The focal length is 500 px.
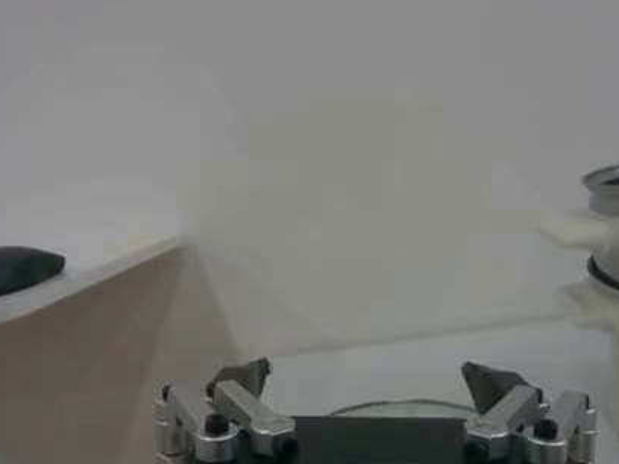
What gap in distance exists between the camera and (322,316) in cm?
73.9

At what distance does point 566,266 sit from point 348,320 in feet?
1.03

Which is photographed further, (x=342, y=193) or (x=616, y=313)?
(x=342, y=193)

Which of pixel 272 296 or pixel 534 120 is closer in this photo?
pixel 534 120

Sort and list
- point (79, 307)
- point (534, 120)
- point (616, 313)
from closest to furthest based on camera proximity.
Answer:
1. point (616, 313)
2. point (534, 120)
3. point (79, 307)

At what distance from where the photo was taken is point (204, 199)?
29.17 inches

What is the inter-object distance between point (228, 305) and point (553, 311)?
0.47 metres

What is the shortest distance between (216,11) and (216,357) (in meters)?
0.50

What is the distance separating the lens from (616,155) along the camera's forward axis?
0.61 metres

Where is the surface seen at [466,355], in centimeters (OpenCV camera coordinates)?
(19.8, 15.5, 60.9)

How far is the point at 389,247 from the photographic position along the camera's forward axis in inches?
27.50

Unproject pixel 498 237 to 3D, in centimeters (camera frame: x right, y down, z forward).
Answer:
(25.8, 0.7, 66.3)

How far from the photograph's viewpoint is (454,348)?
2.087 feet

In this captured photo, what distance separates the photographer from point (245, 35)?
682mm

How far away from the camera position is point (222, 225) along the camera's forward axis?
0.74 metres

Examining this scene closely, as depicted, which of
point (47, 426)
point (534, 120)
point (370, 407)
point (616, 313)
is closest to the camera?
point (616, 313)

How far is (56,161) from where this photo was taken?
2.544ft

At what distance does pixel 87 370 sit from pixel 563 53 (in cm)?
85.2

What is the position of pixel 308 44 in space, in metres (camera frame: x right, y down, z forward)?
(0.000, -0.246, 0.667)

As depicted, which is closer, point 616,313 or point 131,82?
point 616,313

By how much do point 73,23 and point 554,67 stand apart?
0.65 meters

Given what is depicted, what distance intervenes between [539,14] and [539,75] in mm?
72

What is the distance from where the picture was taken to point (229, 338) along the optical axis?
2.554 feet
